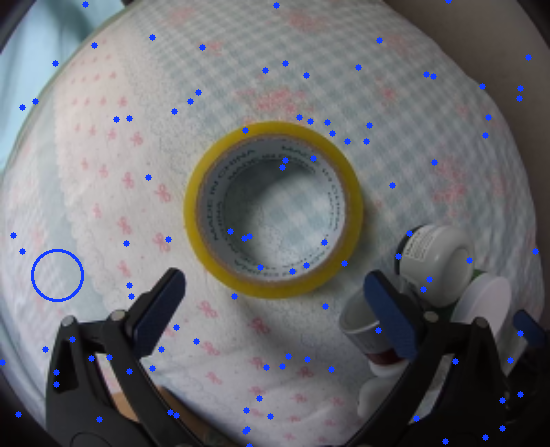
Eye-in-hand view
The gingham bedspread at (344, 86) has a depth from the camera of 14.5 cm.
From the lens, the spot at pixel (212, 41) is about 15.3 cm away.
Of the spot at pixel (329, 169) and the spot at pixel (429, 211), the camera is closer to the spot at pixel (329, 169).
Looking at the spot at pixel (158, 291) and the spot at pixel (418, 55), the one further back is the spot at pixel (418, 55).
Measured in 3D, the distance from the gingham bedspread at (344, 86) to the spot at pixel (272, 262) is 15.0 cm.
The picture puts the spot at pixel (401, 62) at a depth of 14.6 cm.
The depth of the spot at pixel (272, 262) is 14.2 cm.
